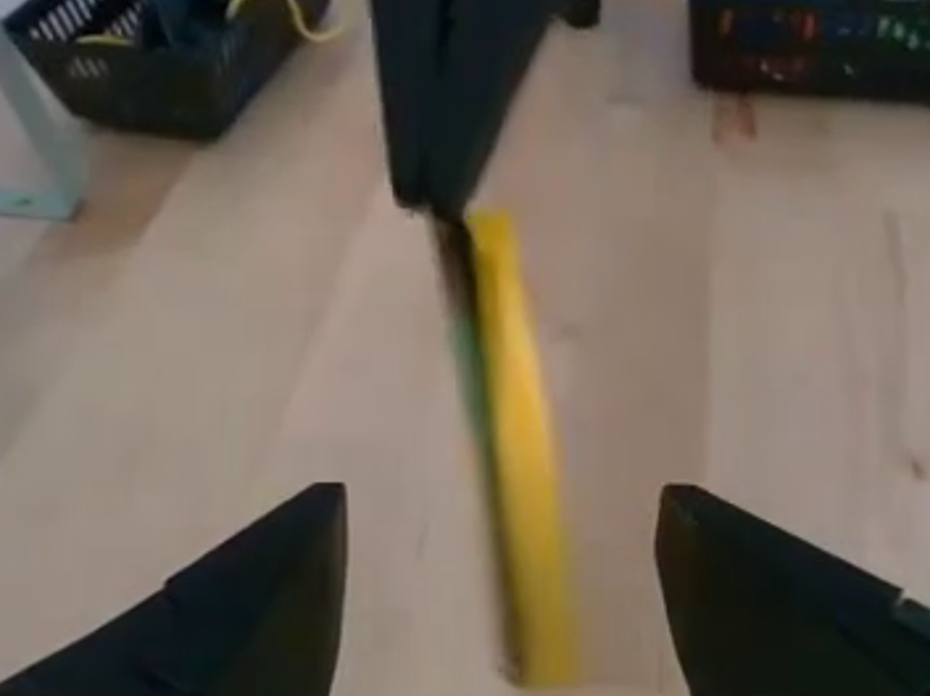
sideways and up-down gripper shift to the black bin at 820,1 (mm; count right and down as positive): +156, -81
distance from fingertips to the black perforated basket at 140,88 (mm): 345
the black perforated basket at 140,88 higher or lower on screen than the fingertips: higher
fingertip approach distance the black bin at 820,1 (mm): 292
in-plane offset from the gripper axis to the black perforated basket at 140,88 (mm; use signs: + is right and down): -140, -46
